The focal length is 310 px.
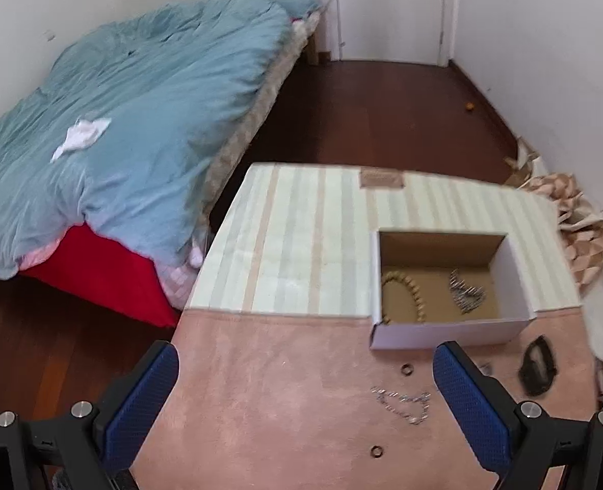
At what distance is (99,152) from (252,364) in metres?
0.38

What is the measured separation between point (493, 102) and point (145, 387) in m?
1.96

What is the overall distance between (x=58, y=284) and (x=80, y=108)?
520mm

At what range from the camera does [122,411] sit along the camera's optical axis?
65 mm

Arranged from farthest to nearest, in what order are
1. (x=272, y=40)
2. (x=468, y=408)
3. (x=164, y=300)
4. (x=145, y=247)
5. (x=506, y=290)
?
(x=272, y=40), (x=164, y=300), (x=145, y=247), (x=506, y=290), (x=468, y=408)

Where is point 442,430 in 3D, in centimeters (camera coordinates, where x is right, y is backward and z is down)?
(14.9, -26.3, 19.5)

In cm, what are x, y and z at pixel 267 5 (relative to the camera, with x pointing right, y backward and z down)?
(-16.6, -119.4, -117.4)

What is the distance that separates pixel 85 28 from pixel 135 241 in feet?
7.16

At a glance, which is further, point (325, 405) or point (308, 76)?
point (308, 76)

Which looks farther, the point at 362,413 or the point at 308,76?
the point at 308,76

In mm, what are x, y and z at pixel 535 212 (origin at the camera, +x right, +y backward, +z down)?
(413, -438, -61)

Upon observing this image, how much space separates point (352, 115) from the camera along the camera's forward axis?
1525 mm

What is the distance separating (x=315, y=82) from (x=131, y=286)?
5.878 ft

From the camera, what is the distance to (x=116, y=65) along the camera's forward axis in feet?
3.68

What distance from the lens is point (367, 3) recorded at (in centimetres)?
172.4

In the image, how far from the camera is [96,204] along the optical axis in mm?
388

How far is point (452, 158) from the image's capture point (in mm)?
1254

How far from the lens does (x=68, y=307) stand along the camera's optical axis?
915 millimetres

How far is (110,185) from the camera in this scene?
15.30 inches

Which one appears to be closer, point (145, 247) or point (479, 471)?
point (479, 471)

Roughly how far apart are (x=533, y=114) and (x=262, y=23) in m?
1.20

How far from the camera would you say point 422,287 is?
1.230 feet

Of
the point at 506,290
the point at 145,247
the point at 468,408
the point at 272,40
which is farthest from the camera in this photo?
the point at 272,40
